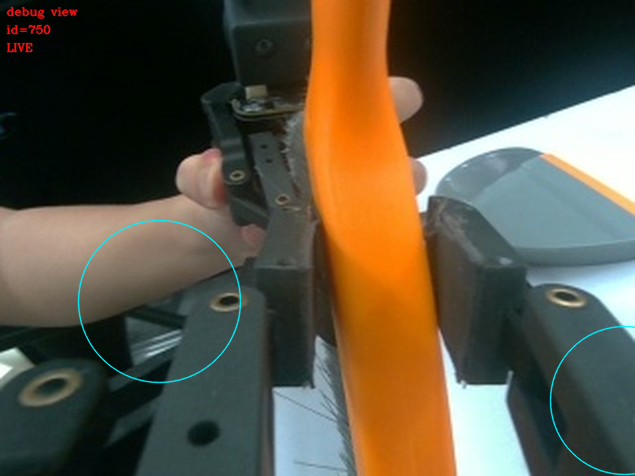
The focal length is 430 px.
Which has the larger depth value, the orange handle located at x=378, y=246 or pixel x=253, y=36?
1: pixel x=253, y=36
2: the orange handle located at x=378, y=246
1
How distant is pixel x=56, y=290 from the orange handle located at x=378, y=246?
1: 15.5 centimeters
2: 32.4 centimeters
2
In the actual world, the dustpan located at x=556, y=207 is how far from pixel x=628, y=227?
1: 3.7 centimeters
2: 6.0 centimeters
2
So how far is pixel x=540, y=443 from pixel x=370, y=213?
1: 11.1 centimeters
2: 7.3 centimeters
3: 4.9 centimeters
3
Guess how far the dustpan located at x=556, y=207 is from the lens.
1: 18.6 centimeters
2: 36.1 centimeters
2
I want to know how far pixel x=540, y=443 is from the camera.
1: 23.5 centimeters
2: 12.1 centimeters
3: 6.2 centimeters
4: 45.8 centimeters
3
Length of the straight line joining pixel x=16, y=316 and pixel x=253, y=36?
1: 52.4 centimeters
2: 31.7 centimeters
2
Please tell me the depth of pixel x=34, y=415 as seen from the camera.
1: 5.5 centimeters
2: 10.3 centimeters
1
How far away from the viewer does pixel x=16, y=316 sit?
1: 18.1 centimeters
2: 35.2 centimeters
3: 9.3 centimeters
2
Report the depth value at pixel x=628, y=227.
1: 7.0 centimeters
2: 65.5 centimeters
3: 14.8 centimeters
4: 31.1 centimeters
4
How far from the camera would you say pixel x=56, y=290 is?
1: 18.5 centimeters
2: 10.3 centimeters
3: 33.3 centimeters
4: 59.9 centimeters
3
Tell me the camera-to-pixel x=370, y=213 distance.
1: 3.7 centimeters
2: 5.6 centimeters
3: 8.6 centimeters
3
